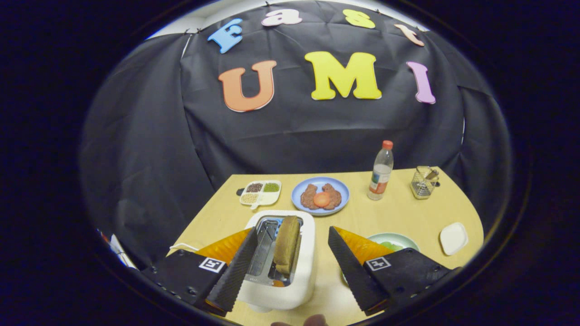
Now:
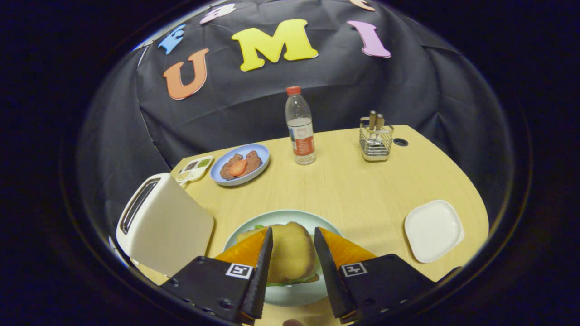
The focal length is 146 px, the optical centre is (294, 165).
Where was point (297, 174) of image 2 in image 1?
[373, 207]
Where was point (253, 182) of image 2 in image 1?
[338, 213]
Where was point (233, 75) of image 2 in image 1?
[301, 99]
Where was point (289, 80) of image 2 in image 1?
[354, 118]
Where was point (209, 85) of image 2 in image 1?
[275, 104]
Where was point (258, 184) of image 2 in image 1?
[342, 214]
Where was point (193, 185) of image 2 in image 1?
[265, 210]
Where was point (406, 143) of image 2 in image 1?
[438, 184]
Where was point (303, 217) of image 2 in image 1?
[391, 239]
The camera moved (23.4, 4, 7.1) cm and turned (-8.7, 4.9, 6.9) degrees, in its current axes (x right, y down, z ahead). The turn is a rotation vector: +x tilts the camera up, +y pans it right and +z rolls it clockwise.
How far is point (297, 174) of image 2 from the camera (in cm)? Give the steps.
Same point in image 1: (373, 207)
Lens distortion: too large to triangulate
Depth by eye ≈ 38.9 cm
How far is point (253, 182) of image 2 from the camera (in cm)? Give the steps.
Same point in image 1: (338, 213)
Lens distortion: too large to triangulate
Depth by eye ≈ 39.2 cm
